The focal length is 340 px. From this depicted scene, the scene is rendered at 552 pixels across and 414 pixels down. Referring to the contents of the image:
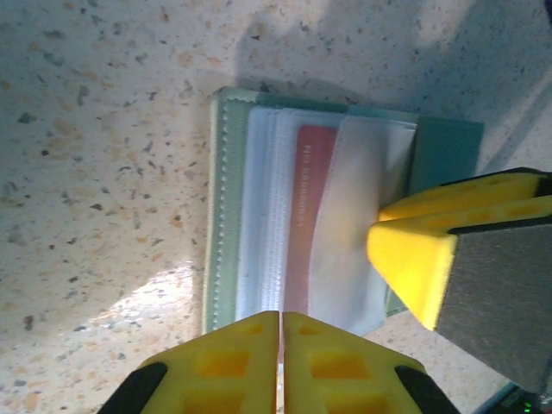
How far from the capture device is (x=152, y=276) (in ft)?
0.347

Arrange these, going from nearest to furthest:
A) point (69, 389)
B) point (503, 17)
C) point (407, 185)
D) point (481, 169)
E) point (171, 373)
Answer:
point (171, 373), point (69, 389), point (407, 185), point (503, 17), point (481, 169)

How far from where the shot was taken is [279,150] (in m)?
0.107

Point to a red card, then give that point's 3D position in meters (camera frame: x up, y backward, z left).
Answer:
(310, 208), at (-0.001, -0.119, -0.012)

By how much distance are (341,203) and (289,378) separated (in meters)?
0.080

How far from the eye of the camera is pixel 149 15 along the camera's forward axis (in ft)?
0.289

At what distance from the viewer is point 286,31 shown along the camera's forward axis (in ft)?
0.366

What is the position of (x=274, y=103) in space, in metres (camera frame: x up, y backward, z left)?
(0.034, -0.111, 0.000)

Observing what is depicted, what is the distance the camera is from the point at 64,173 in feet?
0.282

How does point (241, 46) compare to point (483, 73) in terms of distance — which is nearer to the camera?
point (241, 46)

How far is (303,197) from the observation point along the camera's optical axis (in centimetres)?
11.6

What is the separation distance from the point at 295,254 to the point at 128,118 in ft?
0.227

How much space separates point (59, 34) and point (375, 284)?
0.476 ft

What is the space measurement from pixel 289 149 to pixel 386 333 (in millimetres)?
137

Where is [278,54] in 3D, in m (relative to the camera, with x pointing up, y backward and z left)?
(0.051, -0.112, -0.001)

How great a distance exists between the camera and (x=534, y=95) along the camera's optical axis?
8.88 inches

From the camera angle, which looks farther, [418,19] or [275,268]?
[418,19]

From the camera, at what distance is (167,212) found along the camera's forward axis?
4.09 inches
